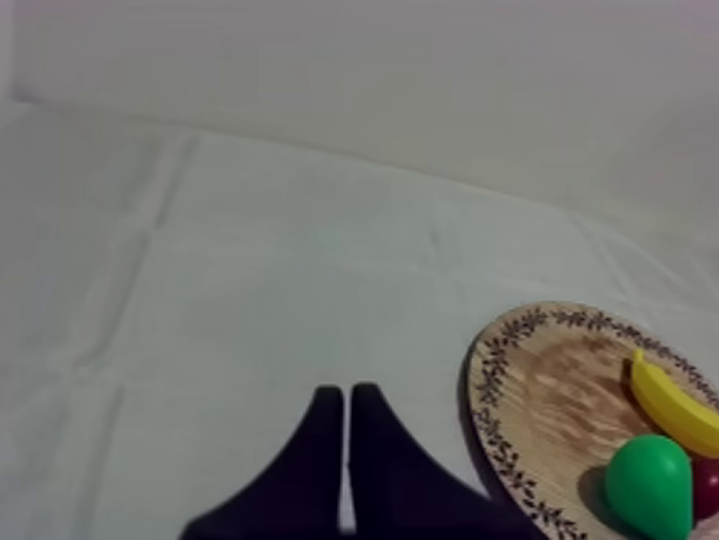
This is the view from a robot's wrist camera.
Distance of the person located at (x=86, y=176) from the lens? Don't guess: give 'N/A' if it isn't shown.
N/A

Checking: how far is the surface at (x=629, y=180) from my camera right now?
75.0 cm.

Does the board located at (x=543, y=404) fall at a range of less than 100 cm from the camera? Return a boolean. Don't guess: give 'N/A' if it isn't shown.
True

